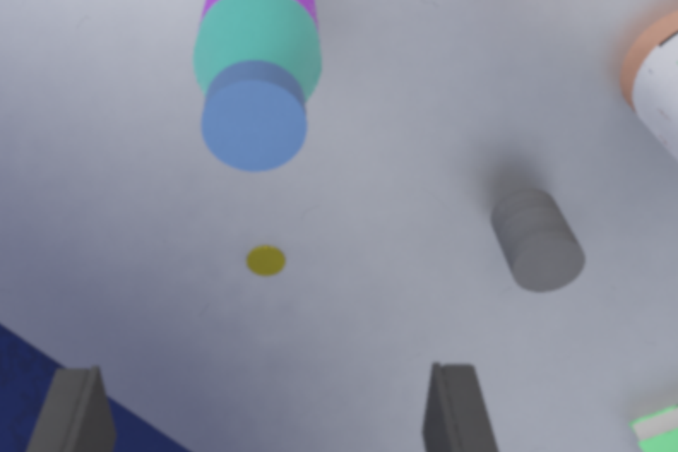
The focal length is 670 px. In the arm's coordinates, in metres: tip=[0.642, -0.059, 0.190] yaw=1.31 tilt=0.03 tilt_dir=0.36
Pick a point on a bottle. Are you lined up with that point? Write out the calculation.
Bottle: at (257, 50)
Where the gripper would land: (271, 114)
Gap right in the picture ≈ -0.004 m
Gap up in the picture ≈ 0.010 m
Picture right, in the arm's axes = (cos(yaw), sin(yaw)) = (cos(1.31), sin(1.31)) = (0.258, 0.966)
Picture up, in the arm's axes = (-sin(yaw), cos(yaw)) = (-0.966, 0.258)
Move = gap right * picture right + gap up * picture up = -0.004 * (0.258, 0.966) + 0.010 * (-0.966, 0.258) = (-0.011, -0.001) m
New position = tip + move = (0.642, -0.059) + (-0.011, -0.001) = (0.631, -0.060) m
Distance to move = sqrt((-0.011)^2 + (-0.001)^2) = 0.011 m
Lined up (within 0.02 m)? 0.011 < 0.02, so yes
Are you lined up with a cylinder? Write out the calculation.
Cylinder: at (536, 240)
Where the gripper would land: (271, 114)
Gap right in the picture ≈ 0.131 m
Gap up in the picture ≈ -0.129 m
Picture right, in the arm's axes = (cos(yaw), sin(yaw)) = (cos(1.31), sin(1.31)) = (0.258, 0.966)
Picture up, in the arm's axes = (-sin(yaw), cos(yaw)) = (-0.966, 0.258)
Move = gap right * picture right + gap up * picture up = 0.131 * (0.258, 0.966) + (-0.129) * (-0.966, 0.258) = (0.158, 0.093) m
New position = tip + move = (0.642, -0.059) + (0.158, 0.093) = (0.800, 0.034) m
Distance to move = sqrt(0.158^2 + 0.093^2) = 0.183 m
Lined up (within 0.02 m)? 0.183 >= 0.02, so no
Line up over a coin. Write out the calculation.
Coin: at (266, 261)
Where the gripper would land: (271, 114)
Gap right in the picture ≈ -0.008 m
Gap up in the picture ≈ -0.175 m
Picture right, in the arm's axes = (cos(yaw), sin(yaw)) = (cos(1.31), sin(1.31)) = (0.258, 0.966)
Picture up, in the arm's axes = (-sin(yaw), cos(yaw)) = (-0.966, 0.258)
Move = gap right * picture right + gap up * picture up = -0.008 * (0.258, 0.966) + (-0.175) * (-0.966, 0.258) = (0.167, -0.053) m
New position = tip + move = (0.642, -0.059) + (0.167, -0.053) = (0.809, -0.112) m
Distance to move = sqrt(0.167^2 + (-0.053)^2) = 0.175 m
Lined up already (within 0.02 m)? 0.175 >= 0.02, so no
